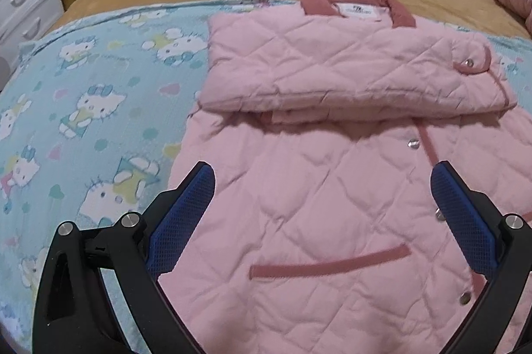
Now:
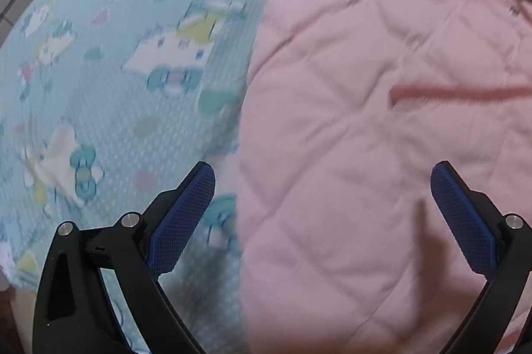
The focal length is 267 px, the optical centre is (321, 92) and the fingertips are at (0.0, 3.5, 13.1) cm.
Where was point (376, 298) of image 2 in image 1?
out of view
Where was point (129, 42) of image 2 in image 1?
[81, 187]
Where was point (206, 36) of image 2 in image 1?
[133, 194]
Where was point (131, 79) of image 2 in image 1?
[86, 222]
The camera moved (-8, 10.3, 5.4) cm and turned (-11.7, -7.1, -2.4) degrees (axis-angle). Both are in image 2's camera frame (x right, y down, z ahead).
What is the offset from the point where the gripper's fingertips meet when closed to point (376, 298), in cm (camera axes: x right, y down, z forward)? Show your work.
In image 1: out of view, so can't triangulate
Depth by eye: about 9.3 cm
Right of the camera: about 2.5 cm
Down from the camera: about 9.4 cm
From the fingertips = (right, down, depth) - fingertips = (2.5, 9.4, 9.3) - (0.0, 3.5, 13.1) = (2.5, 5.9, -3.8) cm
Is that point where the fingertips would close? no
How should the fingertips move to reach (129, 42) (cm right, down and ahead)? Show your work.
In image 1: (81, 187)
Lens distortion: too large to triangulate
Depth by eye: about 20.0 cm
Right of the camera: about -18.1 cm
Down from the camera: about -4.7 cm
From the fingertips = (right, down, depth) - fingertips = (-18.1, -4.7, 20.0) - (0.0, 3.5, 13.1) = (-18.1, -8.2, 6.9) cm
Is that point where the fingertips would close? no
